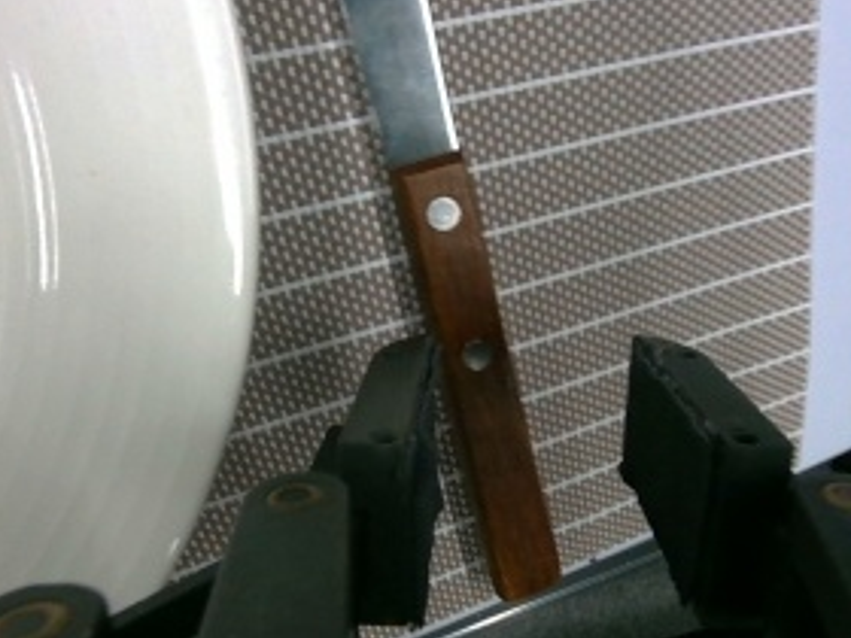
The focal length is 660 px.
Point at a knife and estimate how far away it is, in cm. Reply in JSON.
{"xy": [484, 411], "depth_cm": 13.1}
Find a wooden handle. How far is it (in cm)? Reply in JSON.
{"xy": [436, 180], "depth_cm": 11.3}
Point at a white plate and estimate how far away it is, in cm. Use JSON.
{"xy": [44, 253], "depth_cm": 8.1}
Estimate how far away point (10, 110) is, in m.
0.076
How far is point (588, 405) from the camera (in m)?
0.153
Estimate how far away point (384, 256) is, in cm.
12.5
